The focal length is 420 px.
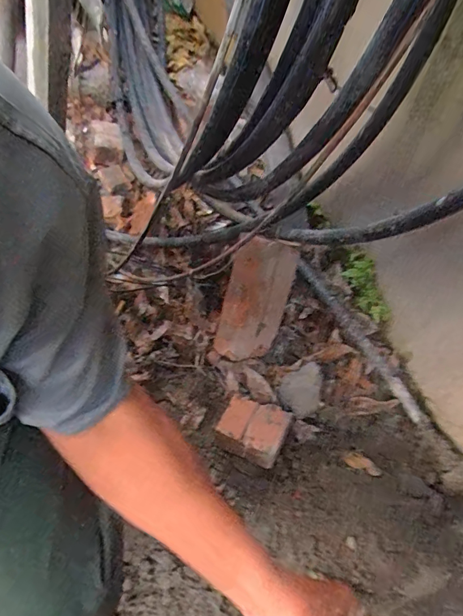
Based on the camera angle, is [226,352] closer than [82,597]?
No

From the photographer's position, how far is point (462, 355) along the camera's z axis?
59.2 centimetres

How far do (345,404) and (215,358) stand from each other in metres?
0.23

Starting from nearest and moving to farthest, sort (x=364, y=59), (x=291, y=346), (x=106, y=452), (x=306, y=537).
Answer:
(x=364, y=59)
(x=106, y=452)
(x=306, y=537)
(x=291, y=346)

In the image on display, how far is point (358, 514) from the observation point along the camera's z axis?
64.7 centimetres

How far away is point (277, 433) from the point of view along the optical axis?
61.5 cm

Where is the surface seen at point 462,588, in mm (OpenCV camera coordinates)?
(321, 390, 587)

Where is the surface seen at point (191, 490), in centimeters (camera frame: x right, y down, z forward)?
(-3.6, 16.6, 38.4)

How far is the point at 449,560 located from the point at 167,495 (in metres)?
0.48

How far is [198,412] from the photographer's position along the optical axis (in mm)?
683

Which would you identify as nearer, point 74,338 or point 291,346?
point 74,338

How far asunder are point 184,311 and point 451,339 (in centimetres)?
45.2

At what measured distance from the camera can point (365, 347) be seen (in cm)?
70.8

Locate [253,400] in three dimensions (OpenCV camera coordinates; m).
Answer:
(0.034, 0.143, 0.651)

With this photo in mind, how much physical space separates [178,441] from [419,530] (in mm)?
456

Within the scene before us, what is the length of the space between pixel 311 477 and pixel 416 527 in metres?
0.17

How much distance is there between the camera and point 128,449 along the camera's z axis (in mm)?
382

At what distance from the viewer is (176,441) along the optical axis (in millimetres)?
395

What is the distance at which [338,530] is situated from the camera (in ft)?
2.08

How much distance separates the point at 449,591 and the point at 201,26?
1450 millimetres

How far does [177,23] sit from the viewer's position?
1154mm

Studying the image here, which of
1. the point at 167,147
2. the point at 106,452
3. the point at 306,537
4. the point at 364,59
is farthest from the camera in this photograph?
the point at 167,147
